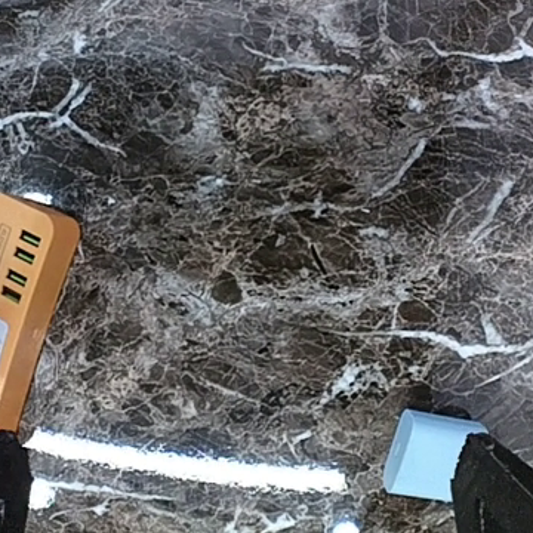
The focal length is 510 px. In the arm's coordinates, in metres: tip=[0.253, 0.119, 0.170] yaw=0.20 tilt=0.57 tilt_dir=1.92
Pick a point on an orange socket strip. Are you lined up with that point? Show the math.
Orange socket strip: pixel (21, 250)
Going straight down, the gripper lands at: (275, 348)
Error right in the image ≈ -0.128 m
Error up in the image ≈ 0.049 m
Image right, in the arm's axes = (cos(yaw), sin(yaw)) = (cos(0.20), sin(0.20)) = (0.980, 0.199)
Image up, in the arm's axes = (-sin(yaw), cos(yaw)) = (-0.199, 0.980)
Move = error right × image right + error up × image up = -0.128 × (0.980, 0.199) + 0.049 × (-0.199, 0.980) = (-0.135, 0.023) m
New position = tip + move = (0.253, 0.119) + (-0.135, 0.023) = (0.118, 0.142) m
Length of the move = √((-0.135)² + 0.023²) = 0.137 m
Lined up (within 0.02 m)? 0.137 ≥ 0.02, so no
